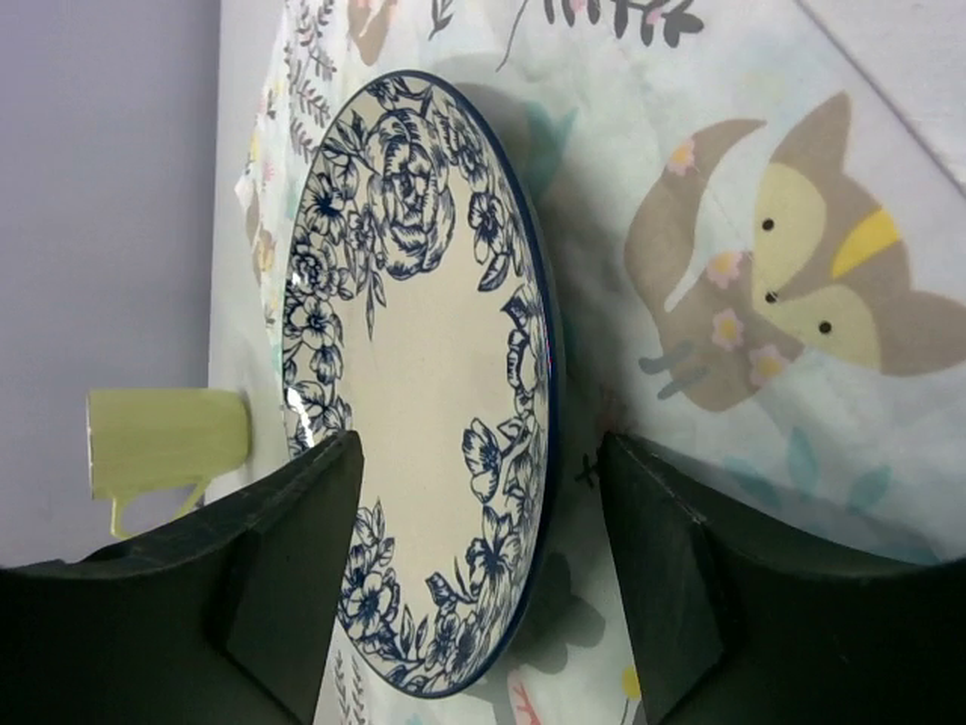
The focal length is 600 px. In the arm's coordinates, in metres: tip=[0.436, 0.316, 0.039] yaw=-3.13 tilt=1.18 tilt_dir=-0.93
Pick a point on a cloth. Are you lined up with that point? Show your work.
Cloth: at (749, 222)
Going straight down, the gripper lands at: (533, 437)
Offset right in the image ≈ 0.058 m
Offset up in the image ≈ 0.047 m
Image right, in the arm's axes = (cos(yaw), sin(yaw)) = (cos(-3.13), sin(-3.13)) = (-1.000, -0.012)
Image up, in the arm's axes = (-sin(yaw), cos(yaw)) = (0.012, -1.000)
Move = offset right · image right + offset up · image up = 0.058 · (-1.000, -0.012) + 0.047 · (0.012, -1.000) = (-0.057, -0.048) m
New position = tip + move = (0.436, 0.316) + (-0.057, -0.048) = (0.379, 0.268) m
Distance to move = √((-0.057)² + (-0.048)²) = 0.075 m
Lined up (within 0.02 m)? 0.075 ≥ 0.02, so no
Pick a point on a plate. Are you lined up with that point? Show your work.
Plate: at (420, 339)
Going straight down, the gripper lands at: (533, 437)
Offset right in the image ≈ -0.068 m
Offset up in the image ≈ 0.028 m
Image right, in the arm's axes = (cos(yaw), sin(yaw)) = (cos(-3.13), sin(-3.13)) = (-1.000, -0.012)
Image up, in the arm's axes = (-sin(yaw), cos(yaw)) = (0.012, -1.000)
Move = offset right · image right + offset up · image up = -0.068 · (-1.000, -0.012) + 0.028 · (0.012, -1.000) = (0.068, -0.027) m
New position = tip + move = (0.436, 0.316) + (0.068, -0.027) = (0.504, 0.289) m
Distance to move = √(0.068² + (-0.027)²) = 0.073 m
Lined up (within 0.02 m)? 0.073 ≥ 0.02, so no
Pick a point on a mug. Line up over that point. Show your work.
Mug: at (156, 438)
Going straight down, the gripper lands at: (533, 437)
Offset right in the image ≈ -0.367 m
Offset up in the image ≈ -0.039 m
Image right, in the arm's axes = (cos(yaw), sin(yaw)) = (cos(-3.13), sin(-3.13)) = (-1.000, -0.012)
Image up, in the arm's axes = (-sin(yaw), cos(yaw)) = (0.012, -1.000)
Move = offset right · image right + offset up · image up = -0.367 · (-1.000, -0.012) + (-0.039) · (0.012, -1.000) = (0.367, 0.043) m
New position = tip + move = (0.436, 0.316) + (0.367, 0.043) = (0.803, 0.359) m
Distance to move = √(0.367² + 0.043²) = 0.370 m
Lined up before moving (within 0.02 m)? 0.370 ≥ 0.02, so no
